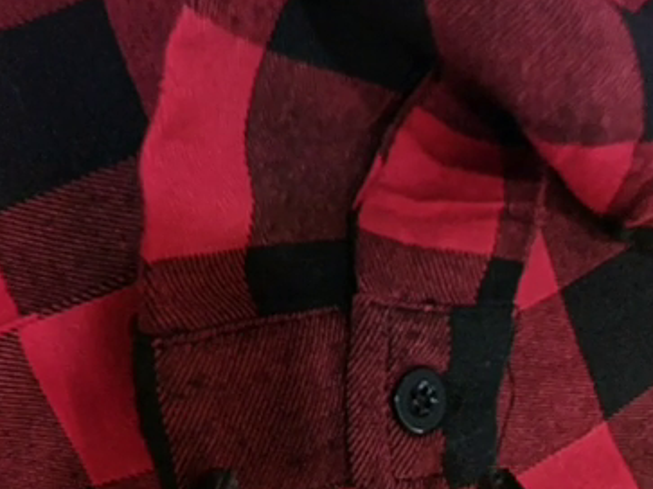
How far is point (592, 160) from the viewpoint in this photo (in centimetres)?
11.0

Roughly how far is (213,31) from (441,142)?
0.061m

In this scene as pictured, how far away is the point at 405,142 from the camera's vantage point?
127mm

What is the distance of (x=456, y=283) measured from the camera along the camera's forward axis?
119 mm

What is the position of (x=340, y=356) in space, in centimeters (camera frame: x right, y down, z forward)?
(0.3, 2.1, 11.2)

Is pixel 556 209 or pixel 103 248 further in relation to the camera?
pixel 556 209

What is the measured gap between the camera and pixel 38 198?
0.114 m

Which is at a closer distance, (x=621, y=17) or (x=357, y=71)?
(x=621, y=17)

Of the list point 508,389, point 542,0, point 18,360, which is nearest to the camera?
point 542,0

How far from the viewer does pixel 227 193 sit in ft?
0.332

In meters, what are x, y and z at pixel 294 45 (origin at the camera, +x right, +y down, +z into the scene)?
(-0.006, -0.036, 0.107)

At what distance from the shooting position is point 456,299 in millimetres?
119

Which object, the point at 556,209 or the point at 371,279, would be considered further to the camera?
the point at 556,209

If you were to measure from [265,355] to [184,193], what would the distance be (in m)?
0.031

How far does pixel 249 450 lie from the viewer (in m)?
0.102

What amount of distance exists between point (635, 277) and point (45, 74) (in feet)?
0.504

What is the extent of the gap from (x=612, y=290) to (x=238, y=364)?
0.102 m

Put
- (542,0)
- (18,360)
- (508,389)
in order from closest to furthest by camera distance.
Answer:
(542,0) → (18,360) → (508,389)

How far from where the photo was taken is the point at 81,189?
116mm

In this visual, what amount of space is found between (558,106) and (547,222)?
5.5cm

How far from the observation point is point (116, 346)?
0.115 m

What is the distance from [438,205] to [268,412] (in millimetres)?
53

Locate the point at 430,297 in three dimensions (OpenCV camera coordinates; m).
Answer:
(0.020, 0.010, 0.118)
